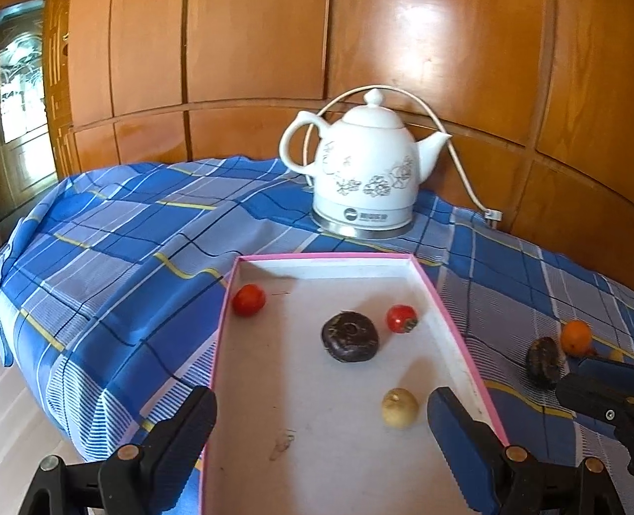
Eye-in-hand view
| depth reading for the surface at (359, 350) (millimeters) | 221 |
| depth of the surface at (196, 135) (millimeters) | 704 |
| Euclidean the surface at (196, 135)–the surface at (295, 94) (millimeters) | 301 |
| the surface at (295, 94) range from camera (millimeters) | 558 |
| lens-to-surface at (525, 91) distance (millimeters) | 371 |
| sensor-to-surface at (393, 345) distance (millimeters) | 247 |
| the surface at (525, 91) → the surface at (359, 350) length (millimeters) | 504 |
